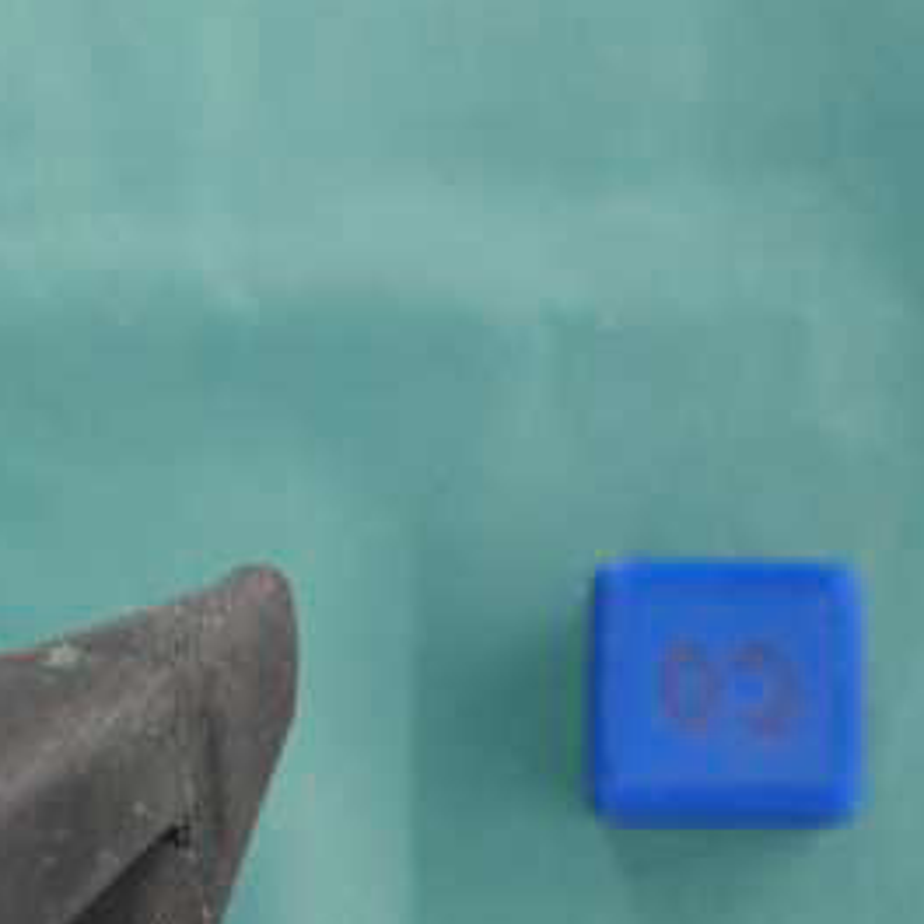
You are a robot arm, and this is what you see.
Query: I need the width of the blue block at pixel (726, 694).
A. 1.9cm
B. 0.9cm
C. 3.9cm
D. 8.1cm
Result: C.
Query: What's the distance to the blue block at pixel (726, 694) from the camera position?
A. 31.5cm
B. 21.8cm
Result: A.
